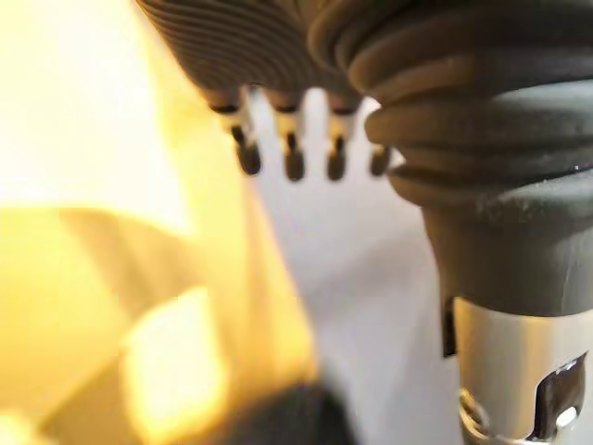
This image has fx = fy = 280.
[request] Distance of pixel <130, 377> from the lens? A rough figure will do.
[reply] Around 16 centimeters.
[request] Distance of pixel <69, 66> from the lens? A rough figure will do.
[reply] Around 17 centimeters.
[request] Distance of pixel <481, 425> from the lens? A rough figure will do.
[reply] Around 12 centimeters.
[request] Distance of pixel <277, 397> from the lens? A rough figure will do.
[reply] Around 19 centimeters.
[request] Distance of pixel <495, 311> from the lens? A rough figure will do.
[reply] Around 7 centimeters.
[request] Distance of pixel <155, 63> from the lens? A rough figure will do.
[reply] Around 23 centimeters.
